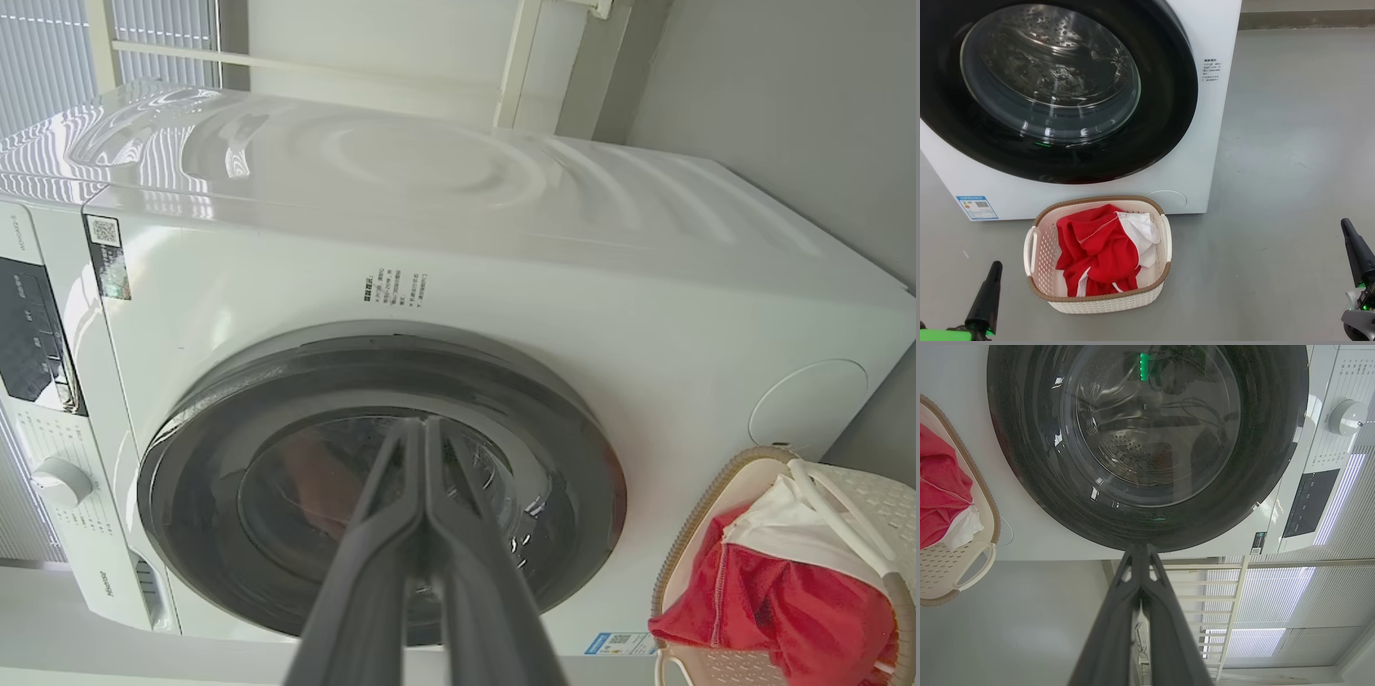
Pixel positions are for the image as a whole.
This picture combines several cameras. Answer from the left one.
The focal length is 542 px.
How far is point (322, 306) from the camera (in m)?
0.42
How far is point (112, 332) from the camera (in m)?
0.43
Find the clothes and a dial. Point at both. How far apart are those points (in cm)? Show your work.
Clothes: at (778, 607), depth: about 43.7 cm
Dial: at (59, 481), depth: about 51.5 cm
Offset in the image plane: about 64.6 cm
Depth offset = 51.5 - 43.7 = 7.8 cm
Straight-line distance = sqrt(offset in the image plane^2 + depth offset^2) = sqrt(64.6^2 + 7.8^2) = 65.1 cm
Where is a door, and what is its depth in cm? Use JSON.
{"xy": [381, 368], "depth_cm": 39.5}
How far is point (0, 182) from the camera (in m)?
0.38
